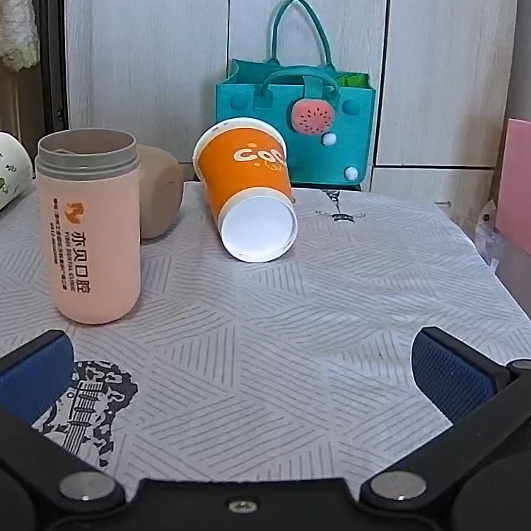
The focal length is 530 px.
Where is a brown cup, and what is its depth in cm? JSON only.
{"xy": [161, 189], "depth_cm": 41.4}
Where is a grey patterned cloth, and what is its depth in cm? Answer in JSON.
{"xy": [306, 324], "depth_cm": 33.6}
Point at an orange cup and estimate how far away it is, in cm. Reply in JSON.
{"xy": [249, 193], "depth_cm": 38.9}
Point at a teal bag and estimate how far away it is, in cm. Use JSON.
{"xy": [295, 119], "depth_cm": 93.6}
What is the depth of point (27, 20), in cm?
97.4
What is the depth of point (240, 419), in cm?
25.5
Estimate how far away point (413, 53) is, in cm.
112.1
